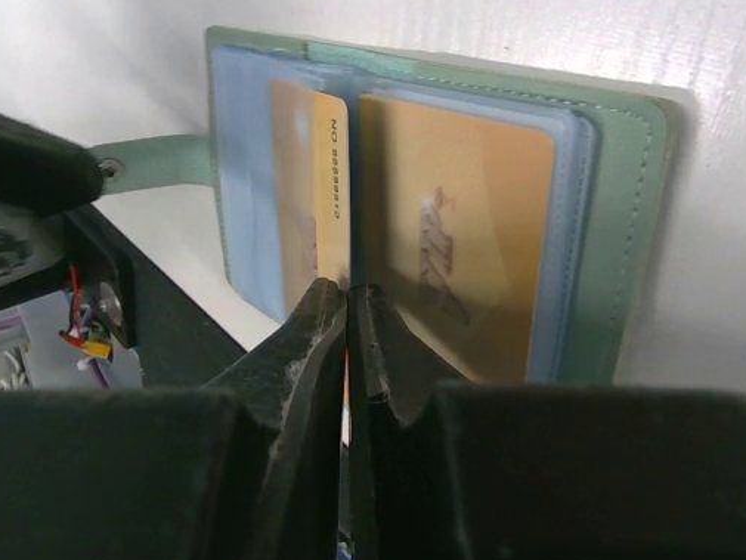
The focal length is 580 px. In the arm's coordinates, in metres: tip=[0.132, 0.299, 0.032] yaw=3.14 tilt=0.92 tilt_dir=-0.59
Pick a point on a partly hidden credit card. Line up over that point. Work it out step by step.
Partly hidden credit card: at (310, 120)
Going straight down, the gripper lands at: (390, 273)
Gap right in the image ≈ -0.028 m
Gap up in the image ≈ 0.038 m
Image right, in the arm's axes = (cos(yaw), sin(yaw)) = (cos(3.14), sin(3.14)) = (-1.000, 0.002)
Image up, in the arm's axes = (-sin(yaw), cos(yaw)) = (-0.002, -1.000)
Move = gap right × image right + gap up × image up = -0.028 × (-1.000, 0.002) + 0.038 × (-0.002, -1.000) = (0.028, -0.038) m
New position = tip + move = (0.132, 0.299) + (0.028, -0.038) = (0.160, 0.261) m
Distance to move = √(0.028² + (-0.038)²) = 0.047 m
Lined up before moving (within 0.02 m)? 0.047 ≥ 0.02, so no
